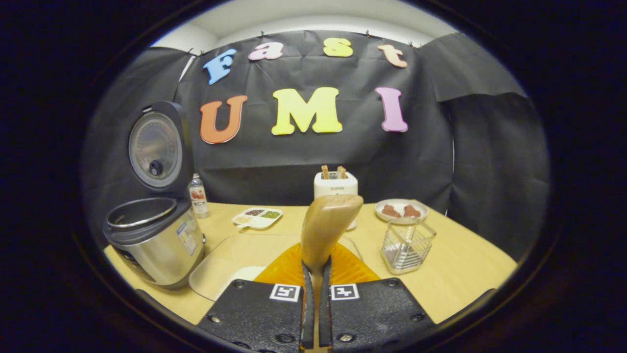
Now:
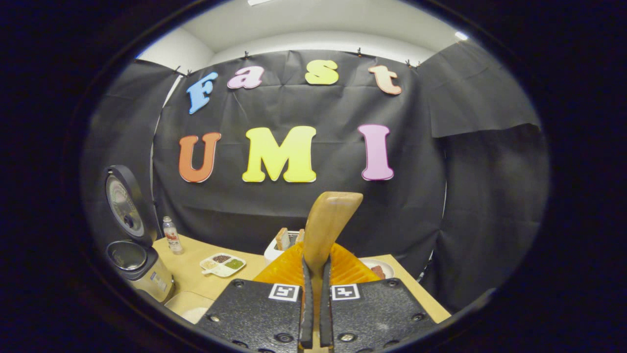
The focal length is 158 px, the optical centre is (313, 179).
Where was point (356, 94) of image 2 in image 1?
[370, 65]
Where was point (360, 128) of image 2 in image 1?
[377, 90]
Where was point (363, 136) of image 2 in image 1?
[380, 96]
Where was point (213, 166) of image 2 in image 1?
[240, 124]
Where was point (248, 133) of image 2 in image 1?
[275, 94]
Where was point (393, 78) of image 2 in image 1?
[399, 55]
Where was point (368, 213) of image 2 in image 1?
[388, 162]
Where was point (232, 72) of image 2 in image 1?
[251, 48]
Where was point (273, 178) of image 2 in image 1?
[303, 130]
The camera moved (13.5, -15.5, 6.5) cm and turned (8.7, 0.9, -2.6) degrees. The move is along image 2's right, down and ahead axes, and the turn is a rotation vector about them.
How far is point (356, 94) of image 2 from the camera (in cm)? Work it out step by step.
In image 1: (370, 65)
Lens distortion: too large to triangulate
Depth by eye ≈ 73.8 cm
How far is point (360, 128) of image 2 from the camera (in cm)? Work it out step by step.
In image 1: (377, 90)
Lens distortion: too large to triangulate
Depth by eye ≈ 72.9 cm
